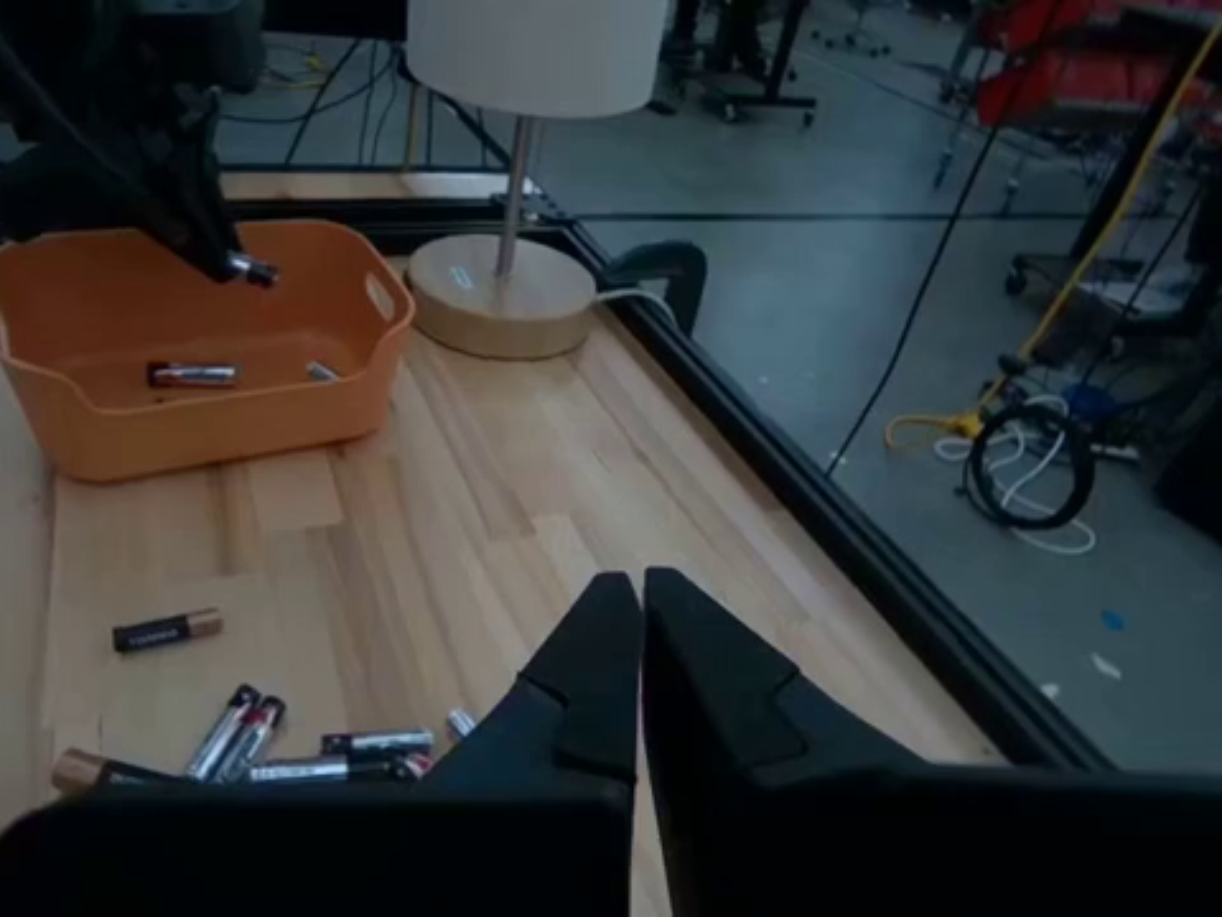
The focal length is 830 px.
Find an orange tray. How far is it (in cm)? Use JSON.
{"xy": [103, 306], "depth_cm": 48.5}
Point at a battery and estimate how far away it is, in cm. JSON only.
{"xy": [204, 762], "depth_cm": 30.6}
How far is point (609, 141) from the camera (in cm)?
384.0
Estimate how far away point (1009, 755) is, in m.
0.369
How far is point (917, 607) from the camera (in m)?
0.418
